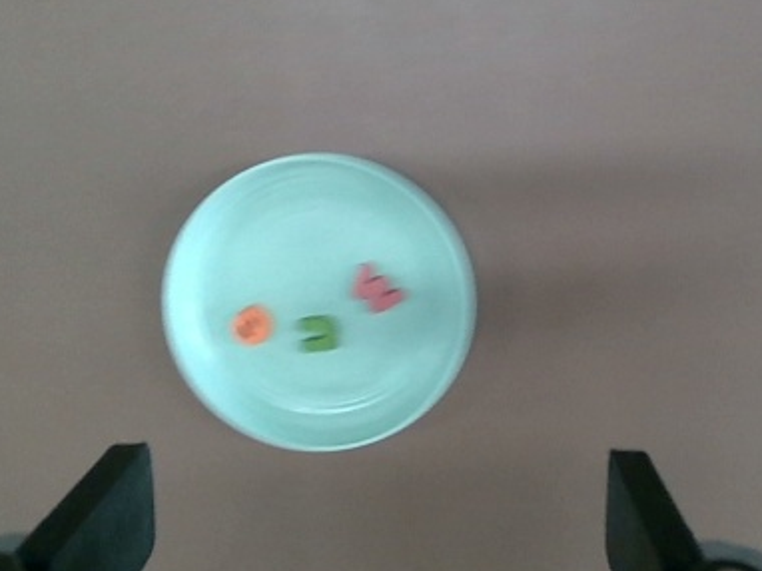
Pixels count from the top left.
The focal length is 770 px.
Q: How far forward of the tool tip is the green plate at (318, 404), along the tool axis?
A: 0.349 m more.
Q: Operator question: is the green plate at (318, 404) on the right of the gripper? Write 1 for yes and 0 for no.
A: 0
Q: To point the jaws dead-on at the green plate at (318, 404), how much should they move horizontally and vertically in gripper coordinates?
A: Shift 0.067 m to the left and 0.132 m down.
